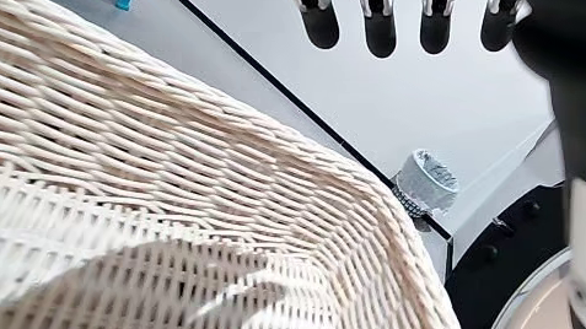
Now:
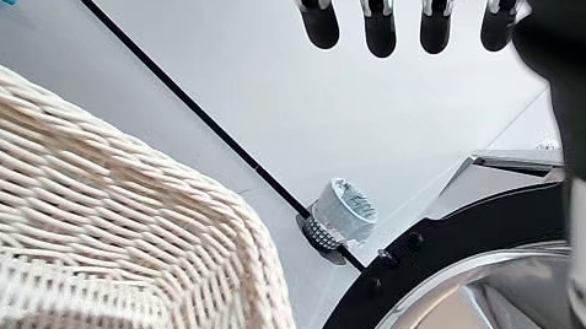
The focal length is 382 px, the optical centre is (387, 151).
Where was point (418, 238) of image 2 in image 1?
[533, 206]
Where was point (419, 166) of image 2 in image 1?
[502, 132]
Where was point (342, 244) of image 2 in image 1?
[426, 213]
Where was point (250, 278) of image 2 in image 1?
[396, 249]
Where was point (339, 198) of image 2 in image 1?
[421, 168]
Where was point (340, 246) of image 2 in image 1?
[425, 214]
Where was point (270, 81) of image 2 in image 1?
[349, 59]
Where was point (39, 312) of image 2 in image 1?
[237, 280]
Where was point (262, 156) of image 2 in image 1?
[346, 132]
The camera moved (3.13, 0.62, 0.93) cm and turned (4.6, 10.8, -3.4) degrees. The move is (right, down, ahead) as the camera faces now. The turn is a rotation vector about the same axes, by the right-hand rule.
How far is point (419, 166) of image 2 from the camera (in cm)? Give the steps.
Same point in image 1: (502, 132)
Lens distortion: small
With the camera's turn undone = (502, 132) rotated by (-4.6, -10.8, 3.4) degrees = (427, 167)
Shift in x = 427 - 419 = 8 px, too small to triangulate
Depth by eye ~ 153.8 cm
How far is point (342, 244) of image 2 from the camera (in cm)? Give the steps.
Same point in image 1: (426, 213)
Lens distortion: small
With the camera's turn undone = (426, 213) rotated by (-4.6, -10.8, 3.4) degrees = (349, 245)
Shift in x = 349 - 342 = 7 px, too small to triangulate
Depth by eye ~ 133.3 cm
